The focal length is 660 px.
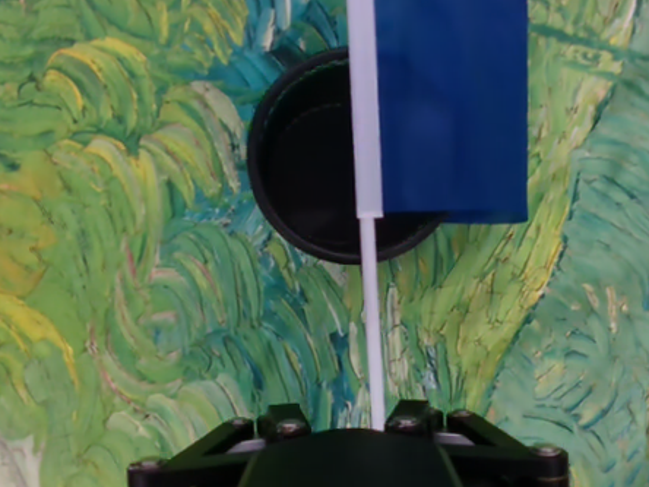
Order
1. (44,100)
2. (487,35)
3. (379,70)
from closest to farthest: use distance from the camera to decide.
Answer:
(379,70)
(487,35)
(44,100)

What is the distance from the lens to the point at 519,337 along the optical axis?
0.36 m

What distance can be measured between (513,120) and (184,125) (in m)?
0.17

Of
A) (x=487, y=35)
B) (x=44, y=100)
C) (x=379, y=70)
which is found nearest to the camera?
(x=379, y=70)

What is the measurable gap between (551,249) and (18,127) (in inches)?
11.53

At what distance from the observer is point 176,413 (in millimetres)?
354

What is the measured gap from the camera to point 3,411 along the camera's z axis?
0.35 metres

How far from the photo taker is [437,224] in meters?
0.28

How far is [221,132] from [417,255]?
0.12m

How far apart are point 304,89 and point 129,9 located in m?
0.12

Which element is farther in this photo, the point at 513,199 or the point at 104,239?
the point at 104,239

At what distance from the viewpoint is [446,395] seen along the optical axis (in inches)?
14.23

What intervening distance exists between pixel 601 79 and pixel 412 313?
0.17m

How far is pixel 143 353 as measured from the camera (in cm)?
35.4

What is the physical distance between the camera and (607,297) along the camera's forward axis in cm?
36.7

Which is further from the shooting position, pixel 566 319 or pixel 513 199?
pixel 566 319

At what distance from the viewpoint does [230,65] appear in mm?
355

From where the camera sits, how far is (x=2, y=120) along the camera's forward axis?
0.35 metres

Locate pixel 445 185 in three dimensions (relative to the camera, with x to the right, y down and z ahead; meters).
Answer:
(0.050, -0.024, 0.273)

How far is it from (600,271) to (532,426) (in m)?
0.10

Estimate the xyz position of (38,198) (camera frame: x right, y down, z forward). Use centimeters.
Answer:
(-14.8, -2.4, 35.1)

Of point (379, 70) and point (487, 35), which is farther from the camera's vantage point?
point (487, 35)

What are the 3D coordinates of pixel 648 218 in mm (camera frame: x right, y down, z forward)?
(183, -14, 368)
